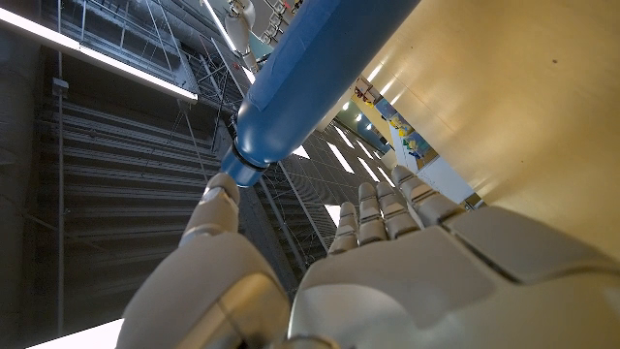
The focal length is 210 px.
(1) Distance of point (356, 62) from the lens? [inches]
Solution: 6.7 inches
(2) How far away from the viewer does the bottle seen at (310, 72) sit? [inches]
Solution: 6.5 inches
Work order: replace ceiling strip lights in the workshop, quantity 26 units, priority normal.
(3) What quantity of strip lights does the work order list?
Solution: 26 units
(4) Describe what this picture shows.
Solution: A grey robotic hand reaches toward a smooth blue object beside a tan surface, with a dark industrial ceiling and bright strip lights beyond.
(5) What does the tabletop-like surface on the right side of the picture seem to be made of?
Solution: Light-coloured wood or laminate
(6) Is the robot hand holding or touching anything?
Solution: The thumb appears to be touching the narrow end of a blue, bottle-like object.
